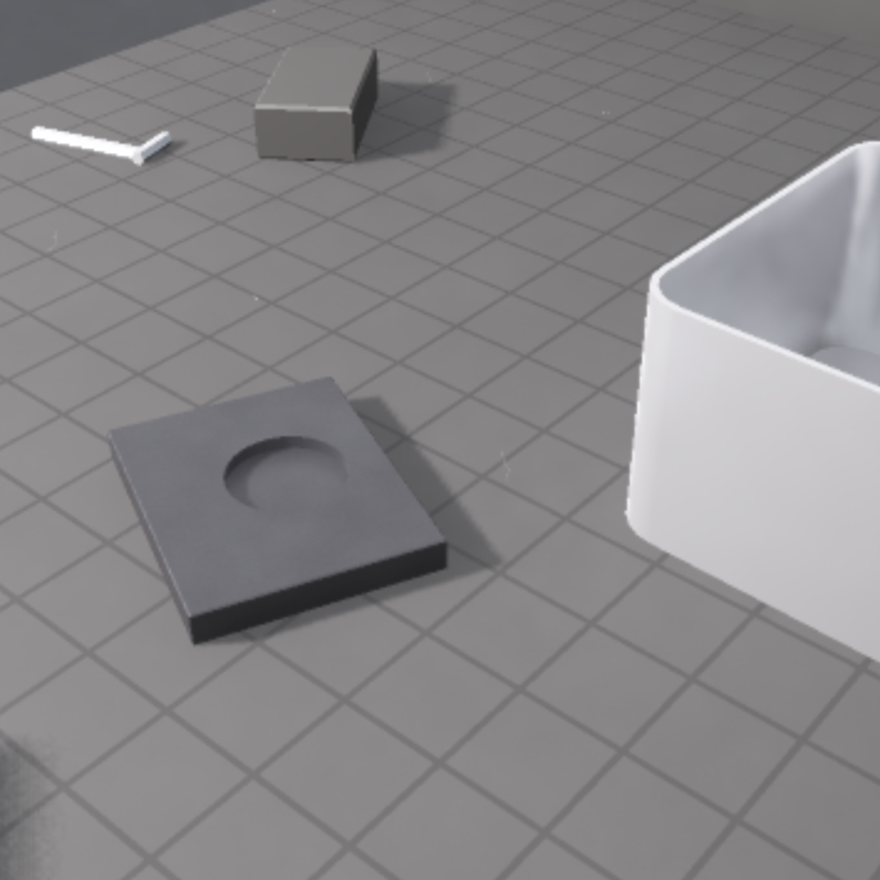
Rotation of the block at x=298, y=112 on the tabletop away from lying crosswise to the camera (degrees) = 84
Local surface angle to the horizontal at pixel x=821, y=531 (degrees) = 90
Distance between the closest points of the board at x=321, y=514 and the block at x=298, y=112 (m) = 0.186
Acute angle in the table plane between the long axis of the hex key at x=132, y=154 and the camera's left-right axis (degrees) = 24
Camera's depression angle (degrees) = 36
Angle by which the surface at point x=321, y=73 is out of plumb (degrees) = 90
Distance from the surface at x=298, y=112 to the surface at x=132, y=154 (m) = 0.077
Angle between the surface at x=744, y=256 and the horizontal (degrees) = 90
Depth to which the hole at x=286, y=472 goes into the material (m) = 0.004
